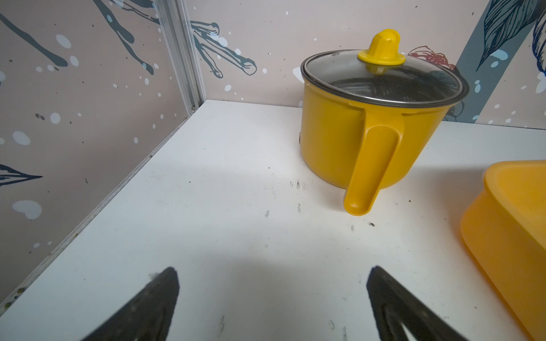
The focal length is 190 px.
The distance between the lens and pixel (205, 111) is 0.41 m.
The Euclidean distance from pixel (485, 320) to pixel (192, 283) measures 0.25 m.
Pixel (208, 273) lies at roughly 0.18 m from the camera.
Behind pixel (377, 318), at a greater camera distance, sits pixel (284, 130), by 0.27 m.
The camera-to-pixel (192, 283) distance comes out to 0.18 m.
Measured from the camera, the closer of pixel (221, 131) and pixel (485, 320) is pixel (485, 320).
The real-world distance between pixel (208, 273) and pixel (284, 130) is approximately 0.25 m.
